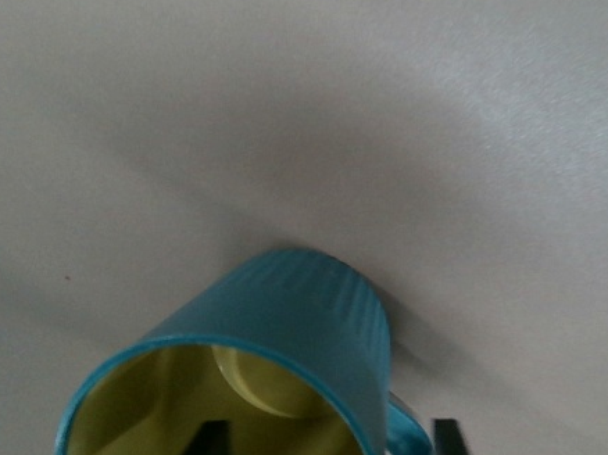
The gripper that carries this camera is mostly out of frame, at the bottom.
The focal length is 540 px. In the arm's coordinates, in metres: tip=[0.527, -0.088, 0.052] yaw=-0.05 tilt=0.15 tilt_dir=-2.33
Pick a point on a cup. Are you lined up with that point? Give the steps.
Cup: pixel (282, 384)
Where the gripper would land: (349, 367)
Error right in the image ≈ -0.027 m
Error up in the image ≈ -0.006 m
Image right, in the arm's axes = (cos(yaw), sin(yaw)) = (cos(-0.05), sin(-0.05)) = (0.999, -0.050)
Image up, in the arm's axes = (-sin(yaw), cos(yaw)) = (0.050, 0.999)
Move = error right × image right + error up × image up = -0.027 × (0.999, -0.050) + (-0.006) × (0.050, 0.999) = (-0.027, -0.005) m
New position = tip + move = (0.527, -0.088) + (-0.027, -0.005) = (0.500, -0.093) m
Length of the move = √((-0.027)² + (-0.005)²) = 0.027 m
Lined up (within 0.02 m)? 0.027 ≥ 0.02, so no
